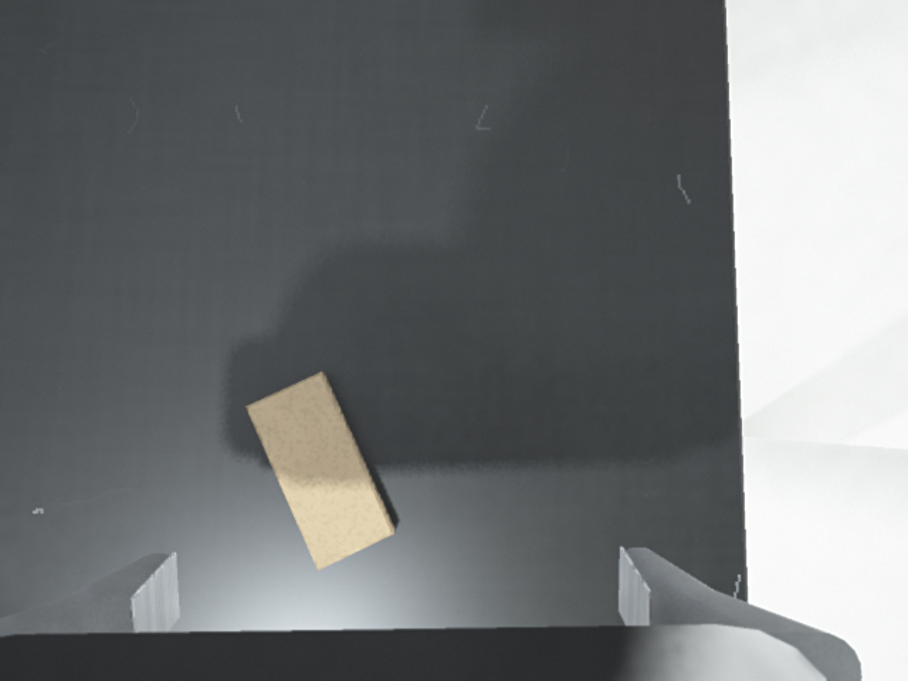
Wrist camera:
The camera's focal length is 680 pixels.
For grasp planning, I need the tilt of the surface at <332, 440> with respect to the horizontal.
About 0 deg.
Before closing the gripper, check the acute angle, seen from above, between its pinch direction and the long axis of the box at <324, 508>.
About 65 deg.
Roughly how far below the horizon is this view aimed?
About 84 deg.
